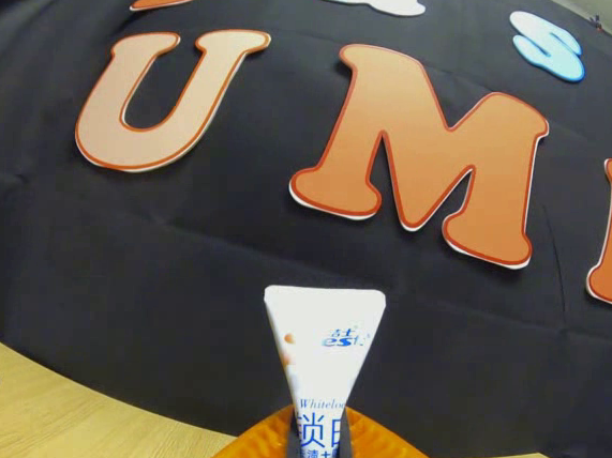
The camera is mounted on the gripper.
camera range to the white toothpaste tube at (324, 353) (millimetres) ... 115
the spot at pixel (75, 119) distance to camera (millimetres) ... 571
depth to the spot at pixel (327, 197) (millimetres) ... 512
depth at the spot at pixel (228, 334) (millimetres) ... 498
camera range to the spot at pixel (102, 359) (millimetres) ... 496
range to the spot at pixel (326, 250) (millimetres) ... 510
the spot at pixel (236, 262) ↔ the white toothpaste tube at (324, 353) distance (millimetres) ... 410
